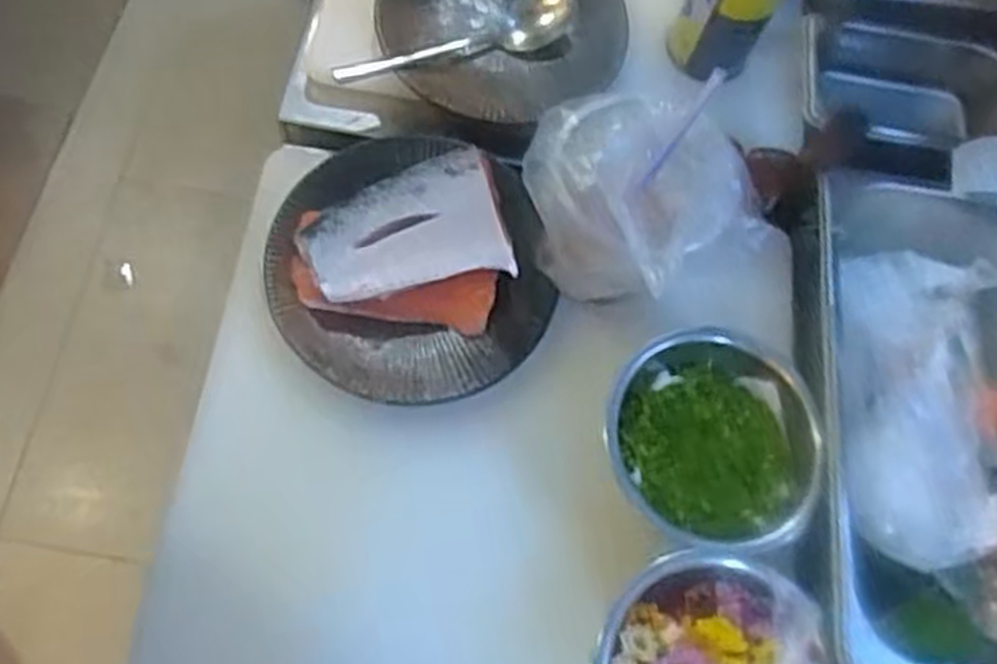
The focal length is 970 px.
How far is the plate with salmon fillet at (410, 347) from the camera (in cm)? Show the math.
Opposite edges: (263, 292), (557, 292)
Real span ≈ 20.2 cm
Span in the image = 557 - 263 = 294 px
Distance = focal length * real span / span in the image = 970 * 20.2 / 294 = 66.6 cm
